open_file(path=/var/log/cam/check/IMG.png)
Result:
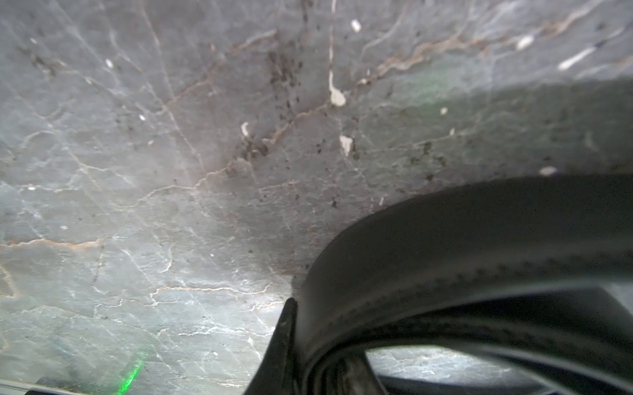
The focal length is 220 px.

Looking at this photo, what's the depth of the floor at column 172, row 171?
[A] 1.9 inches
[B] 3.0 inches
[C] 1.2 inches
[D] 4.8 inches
B
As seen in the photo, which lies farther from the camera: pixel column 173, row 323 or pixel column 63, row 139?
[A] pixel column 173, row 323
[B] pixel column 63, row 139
A
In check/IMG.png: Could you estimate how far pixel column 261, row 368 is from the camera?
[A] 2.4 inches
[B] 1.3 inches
A
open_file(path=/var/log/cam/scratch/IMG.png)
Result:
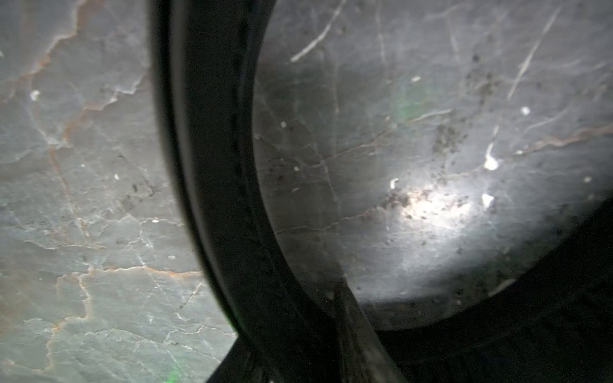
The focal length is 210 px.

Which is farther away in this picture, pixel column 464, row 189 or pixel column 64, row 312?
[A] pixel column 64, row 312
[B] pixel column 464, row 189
A
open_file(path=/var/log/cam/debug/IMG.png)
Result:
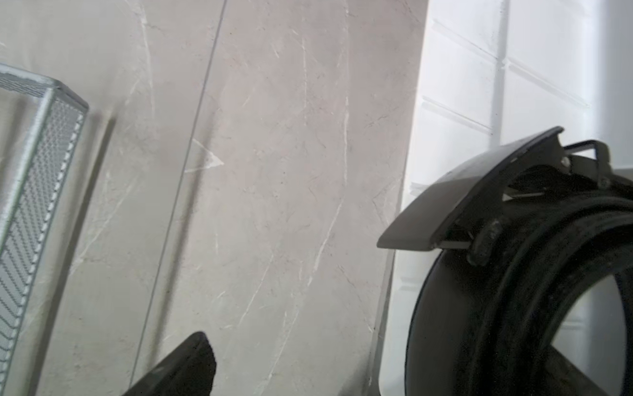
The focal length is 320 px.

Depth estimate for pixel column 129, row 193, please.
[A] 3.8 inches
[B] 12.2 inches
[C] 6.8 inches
B
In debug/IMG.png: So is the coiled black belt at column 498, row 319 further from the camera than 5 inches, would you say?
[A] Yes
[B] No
B
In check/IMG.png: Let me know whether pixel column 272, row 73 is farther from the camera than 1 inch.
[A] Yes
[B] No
A
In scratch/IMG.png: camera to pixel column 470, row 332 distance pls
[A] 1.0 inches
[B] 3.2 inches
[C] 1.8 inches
B
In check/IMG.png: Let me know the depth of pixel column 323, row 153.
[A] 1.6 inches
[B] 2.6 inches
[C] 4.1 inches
B
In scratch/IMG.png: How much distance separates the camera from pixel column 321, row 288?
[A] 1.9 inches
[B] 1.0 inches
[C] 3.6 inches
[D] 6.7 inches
C
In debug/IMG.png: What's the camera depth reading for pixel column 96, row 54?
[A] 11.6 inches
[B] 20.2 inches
A
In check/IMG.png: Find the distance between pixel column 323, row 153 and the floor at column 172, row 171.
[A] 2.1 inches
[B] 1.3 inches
A
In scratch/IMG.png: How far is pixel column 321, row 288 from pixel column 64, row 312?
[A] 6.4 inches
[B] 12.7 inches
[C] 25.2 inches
A
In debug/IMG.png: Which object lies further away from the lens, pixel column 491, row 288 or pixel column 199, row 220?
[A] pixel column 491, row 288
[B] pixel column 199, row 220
B
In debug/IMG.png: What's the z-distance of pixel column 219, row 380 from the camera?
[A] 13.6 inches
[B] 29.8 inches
A
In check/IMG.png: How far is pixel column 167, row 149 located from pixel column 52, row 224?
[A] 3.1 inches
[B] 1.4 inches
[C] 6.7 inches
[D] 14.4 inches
A
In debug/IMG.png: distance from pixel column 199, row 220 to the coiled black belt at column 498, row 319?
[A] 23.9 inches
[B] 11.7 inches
B
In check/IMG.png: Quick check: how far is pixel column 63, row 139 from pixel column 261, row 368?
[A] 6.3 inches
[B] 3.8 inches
B
